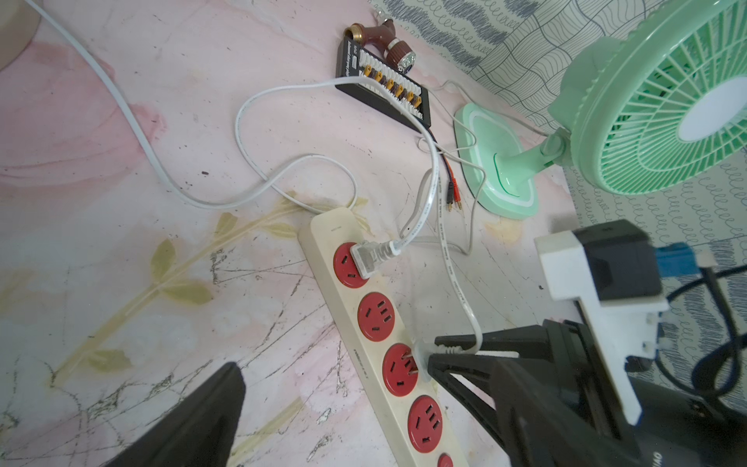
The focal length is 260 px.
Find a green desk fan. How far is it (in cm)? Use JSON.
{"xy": [649, 112], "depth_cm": 26.0}
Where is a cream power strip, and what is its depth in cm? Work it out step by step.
Pixel: (413, 422)
Opposite edges: (351, 359), (407, 334)
Size in the image = sqrt((407 - 351)**2 + (359 - 334)**2) = 61 px
Real size ~ 5.3 cm
Distance = focal length * real size / size in the image = 260 * 5.3 / 61 = 22.6 cm
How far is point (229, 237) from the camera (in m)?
0.205
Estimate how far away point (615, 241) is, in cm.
12.8
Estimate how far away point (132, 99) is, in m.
0.197
